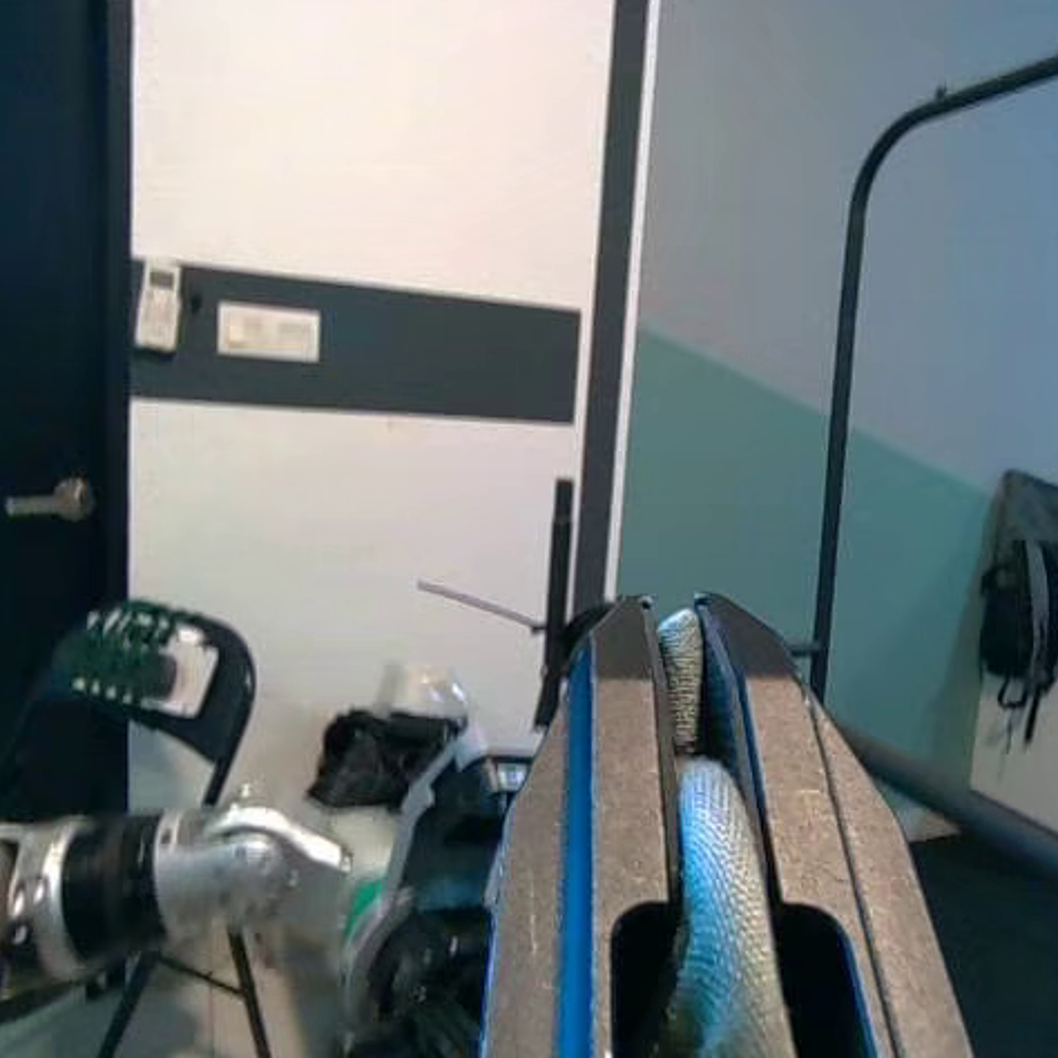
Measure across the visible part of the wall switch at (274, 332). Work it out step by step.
Physical span: about 15.0 cm
Endpoints: (218, 327), (318, 337)
Span in the image = sqrt((318 - 218)^2 + (337 - 327)^2) = 100 px
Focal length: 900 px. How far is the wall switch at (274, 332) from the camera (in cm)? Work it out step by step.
Distance = focal length * physical span / span in the image = 900 * 15.0 / 100 = 135.0 cm
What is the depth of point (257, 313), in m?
1.408
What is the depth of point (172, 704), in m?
1.156
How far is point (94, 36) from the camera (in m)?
1.349
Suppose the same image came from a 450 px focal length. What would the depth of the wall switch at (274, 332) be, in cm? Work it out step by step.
Distance = focal length * physical span / span in the image = 450 * 15.0 / 100 = 67.5 cm
